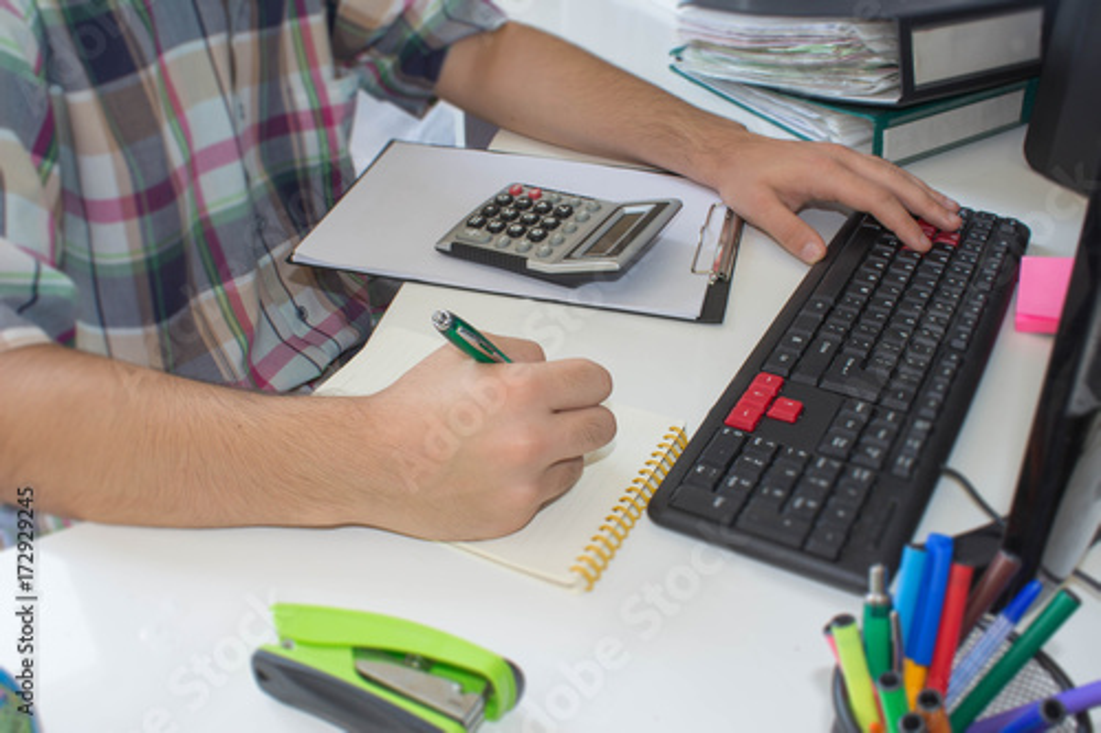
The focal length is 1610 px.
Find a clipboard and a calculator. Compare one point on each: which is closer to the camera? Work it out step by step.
Clipboard: at (463, 181), depth ≈ 137.7 cm
Calculator: at (558, 234), depth ≈ 124.4 cm
Comparison: 124.4 < 137.7
Answer: calculator
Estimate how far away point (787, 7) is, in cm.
147.2
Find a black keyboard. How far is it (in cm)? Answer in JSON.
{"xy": [848, 403], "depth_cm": 106.9}
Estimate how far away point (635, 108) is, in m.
1.446
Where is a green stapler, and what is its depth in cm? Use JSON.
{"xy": [384, 672], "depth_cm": 89.9}
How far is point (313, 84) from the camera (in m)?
1.476
